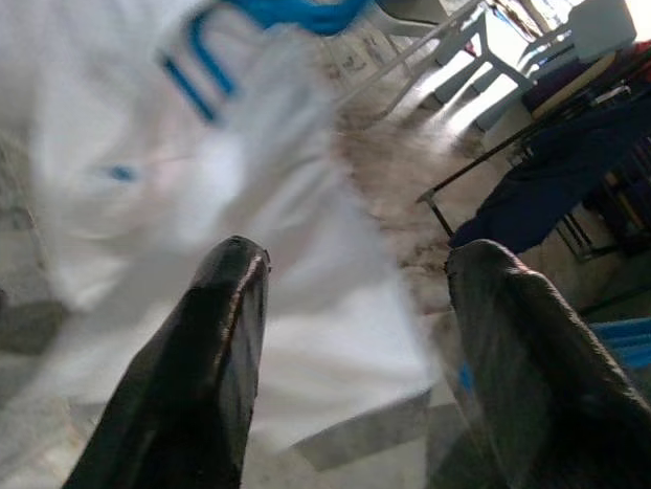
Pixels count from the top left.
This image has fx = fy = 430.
From the camera, how far is point (462, 257)?
Close to 3.9 inches.
Point (598, 116) and point (393, 441): which one is nearer to the camera?
Point (598, 116) is closer to the camera.
What is the depth value of point (154, 346)?
It's about 2.5 inches away.
Now determine: point (239, 275) or point (501, 200), which is farther from the camera?
Point (501, 200) is more distant.
what depth is point (485, 206) at
I'd say 33.7 inches.
